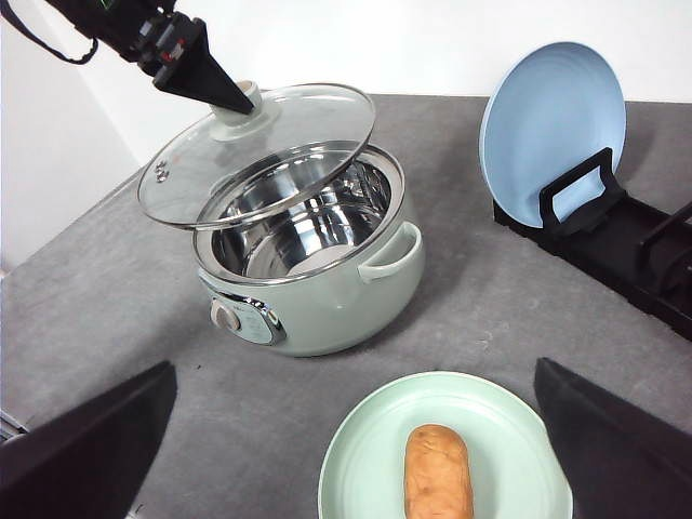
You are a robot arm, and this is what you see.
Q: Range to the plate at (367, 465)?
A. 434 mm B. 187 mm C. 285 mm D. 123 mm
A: A. 434 mm
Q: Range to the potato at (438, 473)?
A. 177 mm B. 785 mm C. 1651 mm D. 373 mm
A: D. 373 mm
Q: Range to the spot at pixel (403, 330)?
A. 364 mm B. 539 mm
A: B. 539 mm
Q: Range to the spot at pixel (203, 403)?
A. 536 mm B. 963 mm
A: A. 536 mm
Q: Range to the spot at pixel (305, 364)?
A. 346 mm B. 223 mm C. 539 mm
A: C. 539 mm
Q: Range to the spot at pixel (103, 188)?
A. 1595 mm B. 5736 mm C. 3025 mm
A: A. 1595 mm
